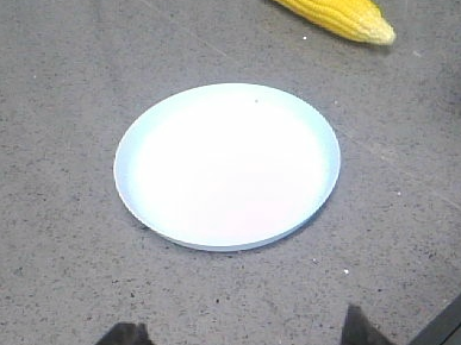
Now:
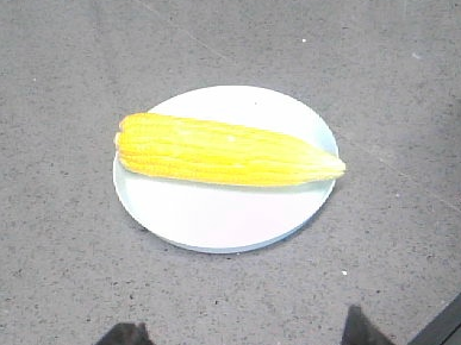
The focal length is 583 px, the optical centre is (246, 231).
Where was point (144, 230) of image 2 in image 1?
[145, 228]
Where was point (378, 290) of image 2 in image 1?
[379, 289]
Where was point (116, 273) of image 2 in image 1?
[117, 271]
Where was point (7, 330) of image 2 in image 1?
[8, 328]
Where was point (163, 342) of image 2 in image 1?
[164, 340]
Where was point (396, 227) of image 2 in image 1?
[397, 226]
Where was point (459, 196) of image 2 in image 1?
[460, 195]
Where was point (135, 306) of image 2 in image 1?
[136, 304]
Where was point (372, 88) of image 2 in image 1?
[373, 86]
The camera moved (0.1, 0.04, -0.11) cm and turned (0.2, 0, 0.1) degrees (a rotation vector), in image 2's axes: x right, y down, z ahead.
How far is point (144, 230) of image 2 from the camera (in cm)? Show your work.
In image 1: (145, 228)
Lens distortion: small
Without the rotation = (145, 228) rotated by (-0.2, 0, -0.1) degrees = (145, 230)
Disparity in x = 145 - 144 = 1 px, too small to triangulate
Estimated depth ≈ 45.8 cm
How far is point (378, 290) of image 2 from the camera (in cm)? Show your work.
In image 1: (379, 289)
Lens distortion: small
Without the rotation = (379, 289) rotated by (-0.2, 0, -0.1) degrees = (379, 291)
Disparity in x = 379 - 378 = 1 px, too small to triangulate
Estimated depth ≈ 41.3 cm
